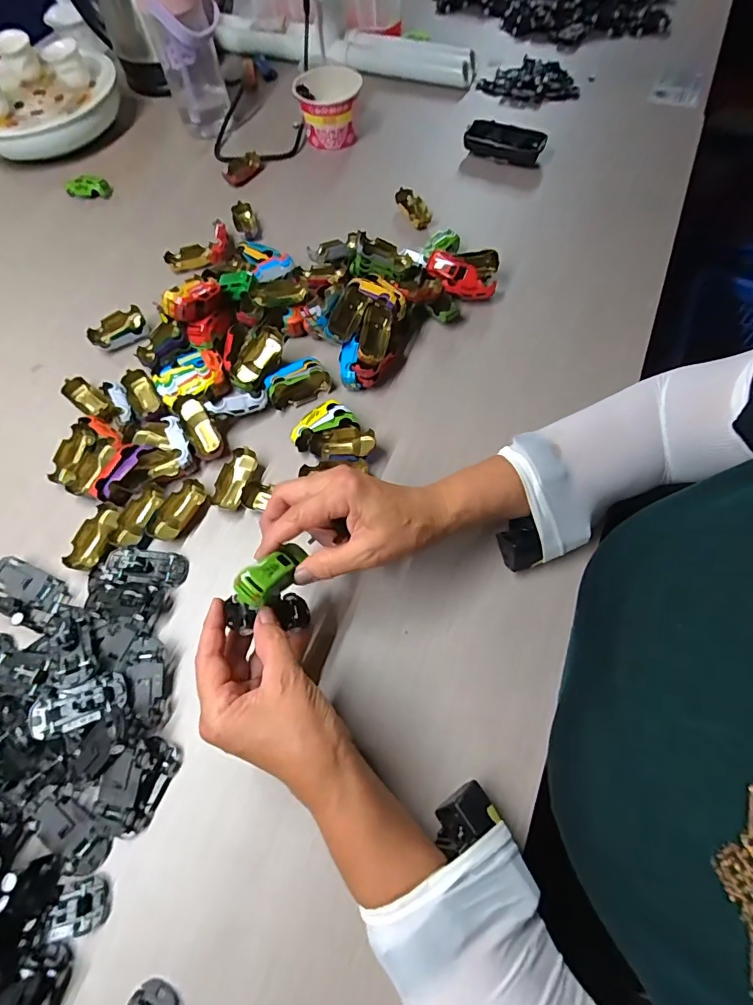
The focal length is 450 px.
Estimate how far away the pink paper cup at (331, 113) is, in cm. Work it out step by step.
Endpoints: (327, 64), (328, 150)
Physical size ~ 12.5 cm
Size in pixels = sqrt((328 - 327)**2 + (150 - 64)**2) = 86 px
Depth = focal length * physical size / size in pixels = 450 * 12.5 / 86 = 65.4 cm
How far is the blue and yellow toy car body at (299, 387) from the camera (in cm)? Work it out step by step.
Endpoints: (267, 398), (327, 371)
Physical size ~ 7.0 cm
Size in pixels = sqrt((327 - 267)**2 + (398 - 371)**2) = 66 px
Depth = focal length * physical size / size in pixels = 450 * 7.0 / 66 = 47.7 cm
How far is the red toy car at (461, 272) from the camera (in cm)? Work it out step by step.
Endpoints: (428, 258), (492, 296)
Physical size ~ 8.6 cm
Size in pixels = sqrt((492 - 428)**2 + (296 - 258)**2) = 74 px
Depth = focal length * physical size / size in pixels = 450 * 8.6 / 74 = 52.3 cm
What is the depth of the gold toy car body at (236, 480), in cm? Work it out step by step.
Endpoints: (254, 451), (219, 507)
Physical size ~ 6.4 cm
Size in pixels = sqrt((254 - 219)**2 + (507 - 451)**2) = 66 px
Depth = focal length * physical size / size in pixels = 450 * 6.4 / 66 = 43.6 cm
